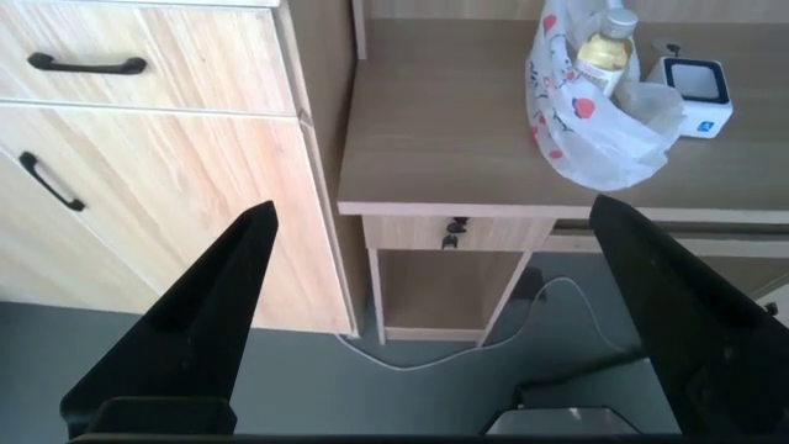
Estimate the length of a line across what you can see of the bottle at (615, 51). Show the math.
Physical span ≈ 5.6 cm
Opposite edges: (591, 37), (629, 59)
Span in the image = √((629 − 591)² + (59 − 37)²) = 44 px
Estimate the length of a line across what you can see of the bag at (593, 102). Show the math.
Physical span ≈ 23.7 cm
Opposite edges: (536, 36), (653, 173)
Span in the image = √((653 − 536)² + (173 − 36)²) = 180 px
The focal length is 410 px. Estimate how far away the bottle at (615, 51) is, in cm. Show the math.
Depth = focal length × physical span / span in the image = 410 × 5.6 / 44 = 52.2 cm
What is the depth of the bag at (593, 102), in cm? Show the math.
Depth = focal length × physical span / span in the image = 410 × 23.7 / 180 = 54.0 cm
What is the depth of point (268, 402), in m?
1.070
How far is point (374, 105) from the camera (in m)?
0.668
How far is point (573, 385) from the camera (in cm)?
109.9
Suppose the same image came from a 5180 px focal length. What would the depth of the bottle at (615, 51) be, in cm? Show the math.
Depth = focal length × physical span / span in the image = 5180 × 5.6 / 44 = 659.3 cm
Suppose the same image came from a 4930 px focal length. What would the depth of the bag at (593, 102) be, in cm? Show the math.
Depth = focal length × physical span / span in the image = 4930 × 23.7 / 180 = 649.1 cm
